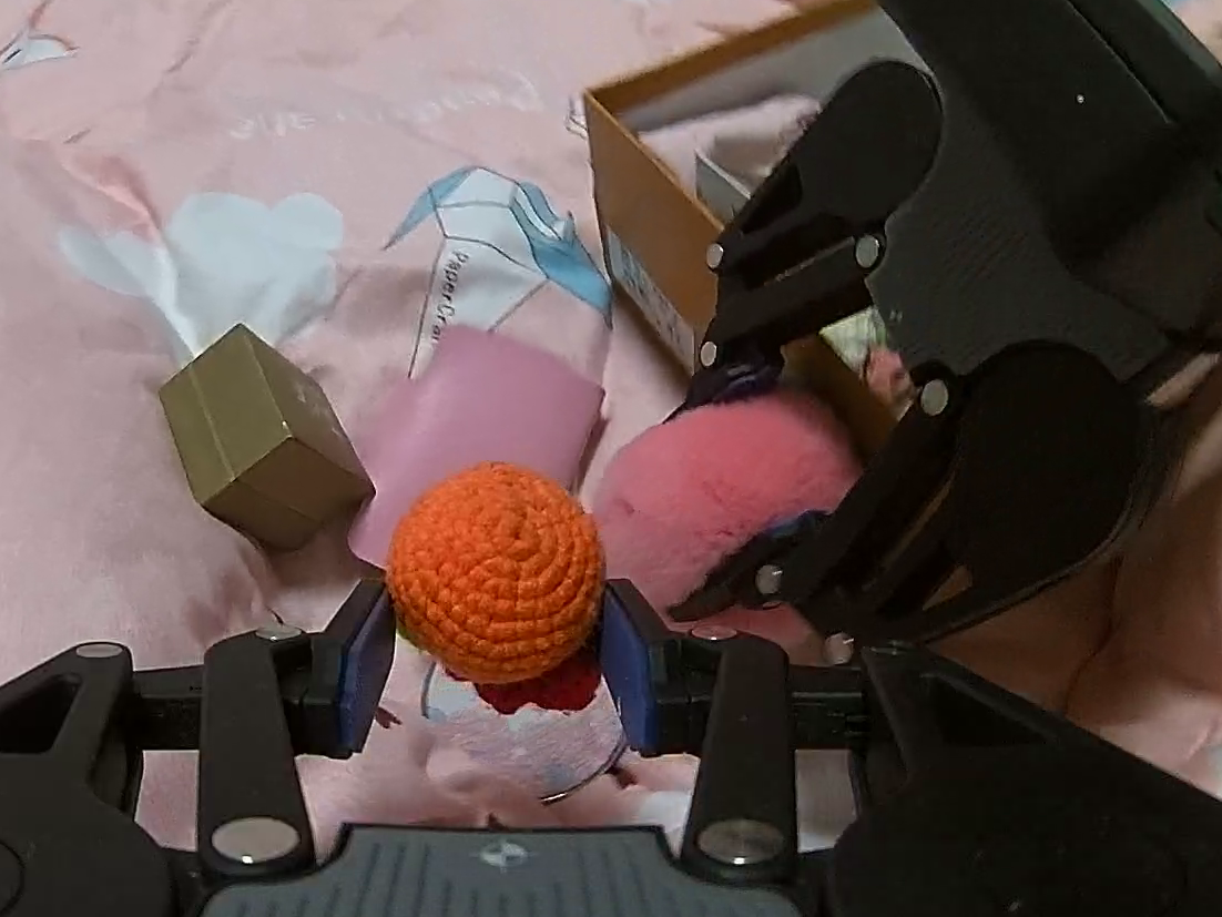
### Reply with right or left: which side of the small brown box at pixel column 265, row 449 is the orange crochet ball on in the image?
Right.

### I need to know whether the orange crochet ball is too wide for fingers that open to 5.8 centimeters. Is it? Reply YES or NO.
NO.

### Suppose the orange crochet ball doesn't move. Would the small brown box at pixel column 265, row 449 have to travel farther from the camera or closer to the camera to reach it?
Closer.

